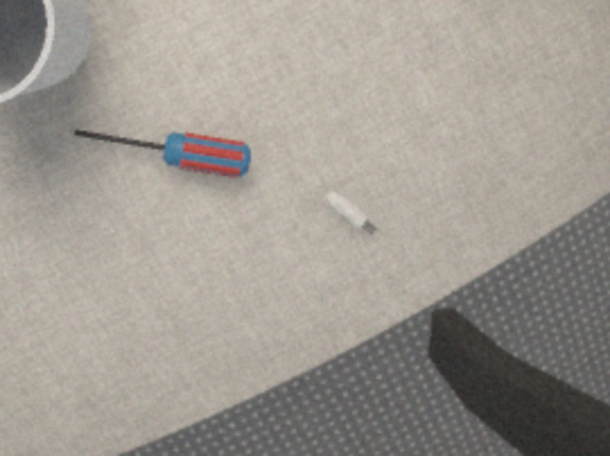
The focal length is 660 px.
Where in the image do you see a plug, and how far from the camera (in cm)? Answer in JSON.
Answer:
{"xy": [349, 211], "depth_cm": 38.6}

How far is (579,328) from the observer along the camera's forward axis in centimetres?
144.6

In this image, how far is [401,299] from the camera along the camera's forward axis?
419mm

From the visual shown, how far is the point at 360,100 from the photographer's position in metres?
0.379

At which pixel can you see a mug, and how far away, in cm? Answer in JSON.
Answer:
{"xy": [1, 16], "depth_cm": 32.6}

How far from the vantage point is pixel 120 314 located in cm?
39.0

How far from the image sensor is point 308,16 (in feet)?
1.182

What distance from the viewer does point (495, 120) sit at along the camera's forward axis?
398 mm

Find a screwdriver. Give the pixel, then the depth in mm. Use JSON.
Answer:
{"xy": [193, 152], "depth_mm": 351}
